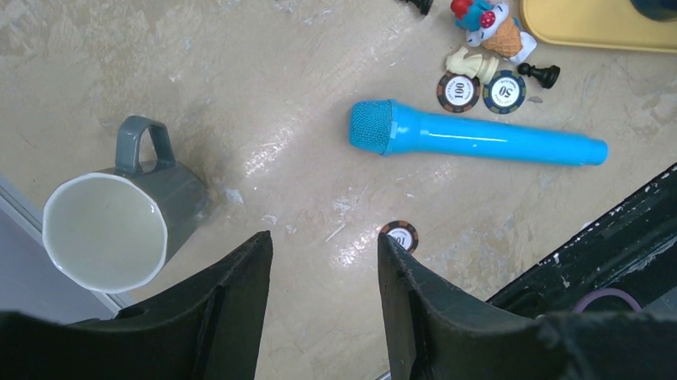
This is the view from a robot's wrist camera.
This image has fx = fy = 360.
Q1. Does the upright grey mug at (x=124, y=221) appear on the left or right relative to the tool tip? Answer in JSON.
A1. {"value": "left"}

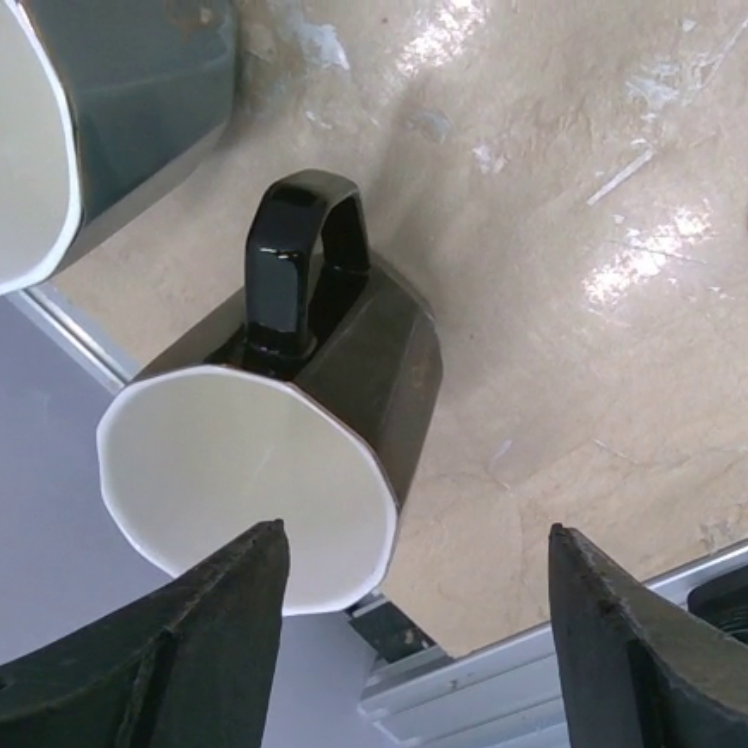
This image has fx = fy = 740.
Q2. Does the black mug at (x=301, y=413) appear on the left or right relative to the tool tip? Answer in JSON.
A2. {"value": "left"}

